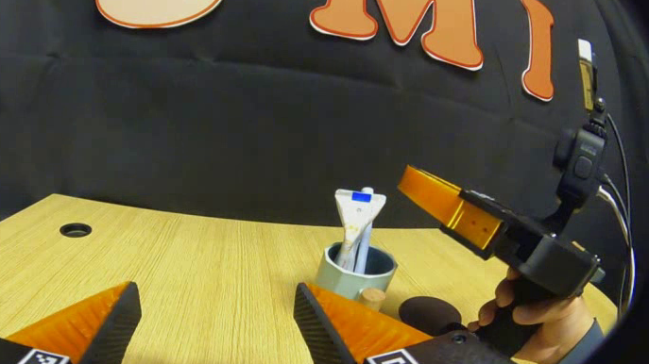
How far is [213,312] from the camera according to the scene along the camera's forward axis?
12.56 inches

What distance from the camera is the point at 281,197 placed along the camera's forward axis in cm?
59.9

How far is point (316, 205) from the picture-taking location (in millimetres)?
620

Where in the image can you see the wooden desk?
[194,259]

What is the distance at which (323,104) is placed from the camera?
535mm

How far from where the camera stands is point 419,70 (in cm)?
54.2

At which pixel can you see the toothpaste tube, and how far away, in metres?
[357,212], 0.328 metres

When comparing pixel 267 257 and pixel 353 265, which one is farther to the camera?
pixel 267 257

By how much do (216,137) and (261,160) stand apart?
9.8cm

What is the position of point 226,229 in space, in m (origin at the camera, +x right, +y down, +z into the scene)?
(-0.183, 0.106, 0.550)

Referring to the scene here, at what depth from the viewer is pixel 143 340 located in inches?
9.30

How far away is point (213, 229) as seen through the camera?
1.765 feet

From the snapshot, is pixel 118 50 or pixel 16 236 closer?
pixel 16 236

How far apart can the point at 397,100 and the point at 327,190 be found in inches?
9.54

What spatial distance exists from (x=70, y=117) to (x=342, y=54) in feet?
1.84

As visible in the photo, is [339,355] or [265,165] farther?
[265,165]

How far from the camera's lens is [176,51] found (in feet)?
1.44

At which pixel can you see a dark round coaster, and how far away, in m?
(428, 311), 0.386 m

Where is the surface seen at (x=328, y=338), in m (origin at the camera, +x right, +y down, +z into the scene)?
(0.007, 0.067, 0.103)

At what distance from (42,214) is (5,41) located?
0.43 metres

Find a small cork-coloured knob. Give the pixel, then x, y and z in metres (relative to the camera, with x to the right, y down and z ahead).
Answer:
[371,297], at (0.057, 0.132, 0.292)
